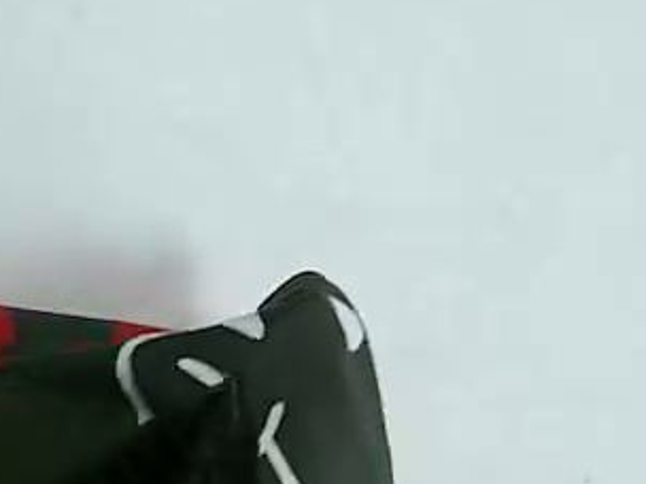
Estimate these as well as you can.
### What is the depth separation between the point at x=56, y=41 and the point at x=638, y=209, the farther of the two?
5.5 centimeters

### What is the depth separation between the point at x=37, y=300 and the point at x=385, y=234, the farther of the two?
3.4 centimeters

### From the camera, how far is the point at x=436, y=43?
24.5 centimeters

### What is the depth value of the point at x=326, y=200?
22.5 centimeters

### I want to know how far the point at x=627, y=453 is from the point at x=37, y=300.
14.9 centimeters

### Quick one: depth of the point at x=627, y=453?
24.5 centimeters

